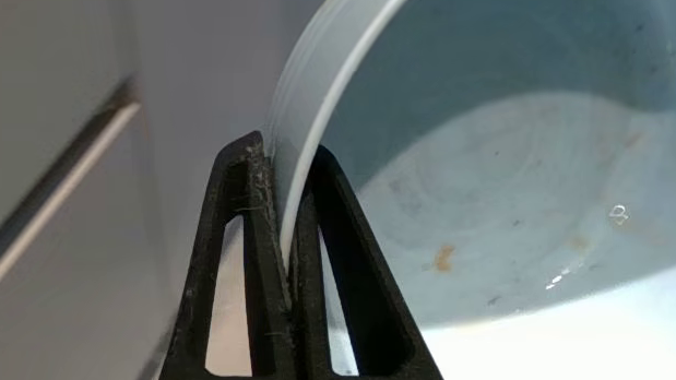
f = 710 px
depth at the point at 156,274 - 0.645 m
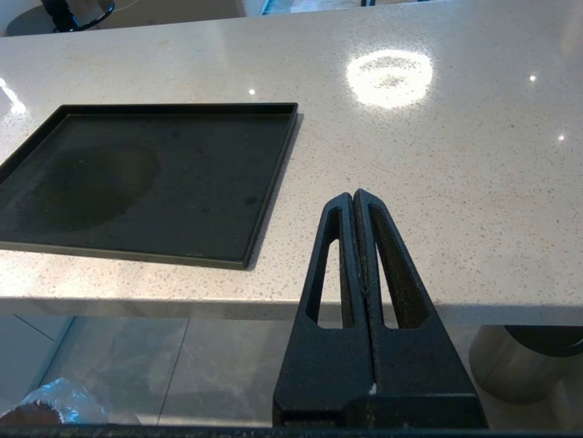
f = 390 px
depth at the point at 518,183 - 0.370 m
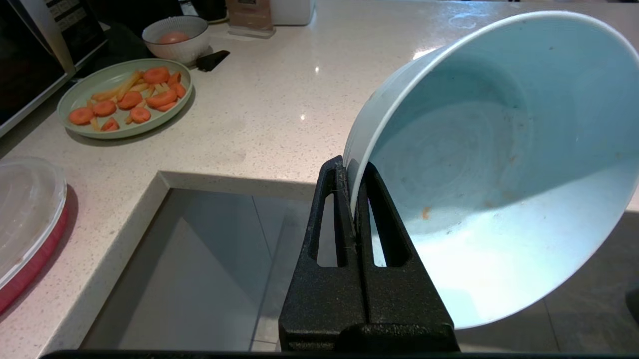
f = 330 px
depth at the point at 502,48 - 0.149 m
